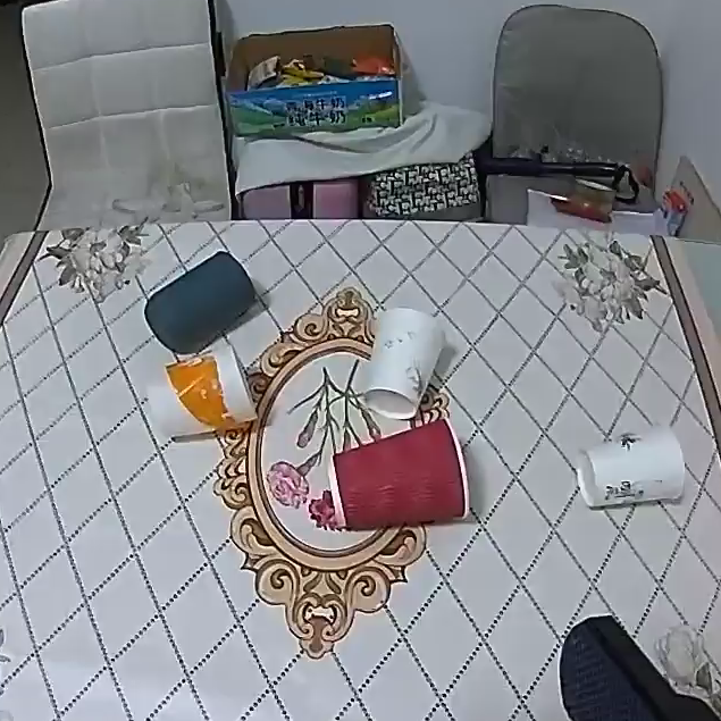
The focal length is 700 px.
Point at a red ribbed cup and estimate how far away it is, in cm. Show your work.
Position in the image: (402, 477)
Endpoints: (336, 487), (465, 467)
Size in pixels = √((465 - 336)² + (487 - 467)²) = 131 px
Real size ≈ 10.5 cm
Depth = focal length · real size / size in pixels = 700 · 10.5 / 131 = 56.1 cm
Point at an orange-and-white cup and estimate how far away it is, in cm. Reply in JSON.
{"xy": [201, 395], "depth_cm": 61.9}
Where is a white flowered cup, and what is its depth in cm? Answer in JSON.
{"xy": [404, 361], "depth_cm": 63.6}
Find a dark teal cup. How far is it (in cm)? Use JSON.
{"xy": [204, 312], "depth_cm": 70.7}
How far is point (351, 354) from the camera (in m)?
0.72
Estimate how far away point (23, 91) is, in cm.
269.0
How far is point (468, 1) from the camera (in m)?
1.23
